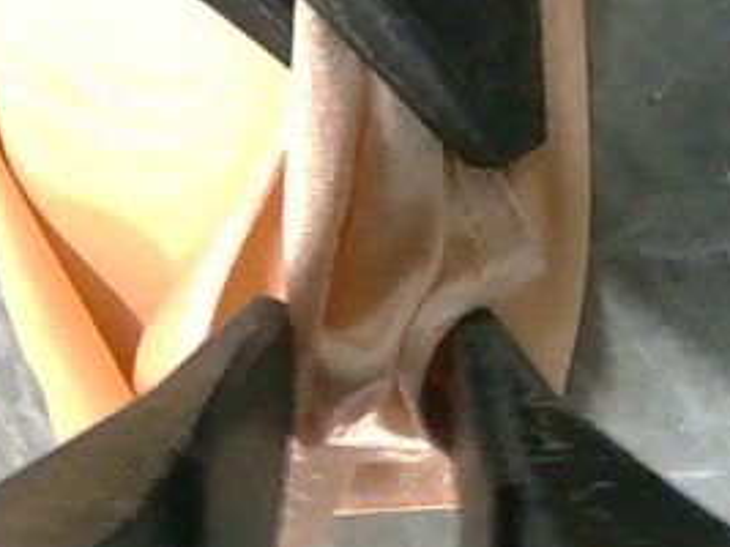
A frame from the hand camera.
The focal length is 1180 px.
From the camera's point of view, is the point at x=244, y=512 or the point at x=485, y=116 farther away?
The point at x=485, y=116

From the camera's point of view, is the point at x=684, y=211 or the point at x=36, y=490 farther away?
The point at x=684, y=211

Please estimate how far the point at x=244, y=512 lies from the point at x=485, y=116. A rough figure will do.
6 cm

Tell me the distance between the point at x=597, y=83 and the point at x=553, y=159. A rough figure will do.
1 cm

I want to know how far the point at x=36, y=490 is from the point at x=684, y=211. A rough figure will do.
9 cm

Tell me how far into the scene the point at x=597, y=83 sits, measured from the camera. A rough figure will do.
15 cm

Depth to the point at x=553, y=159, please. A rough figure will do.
15 cm

